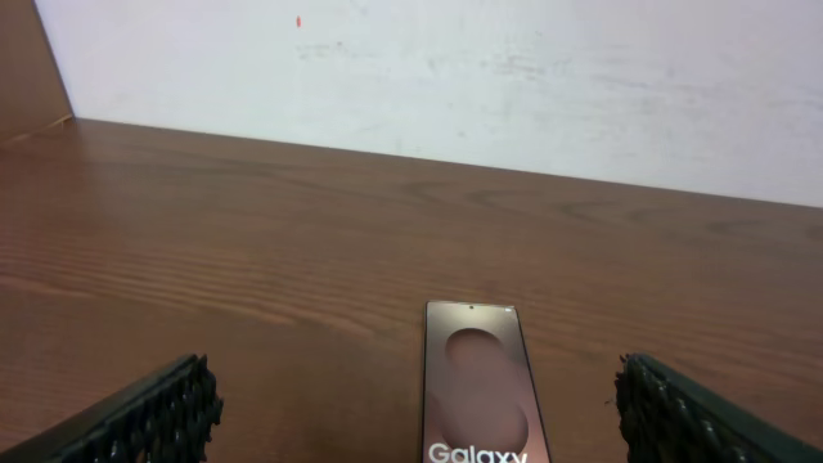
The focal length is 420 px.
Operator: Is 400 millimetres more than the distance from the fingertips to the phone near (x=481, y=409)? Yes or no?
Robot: yes
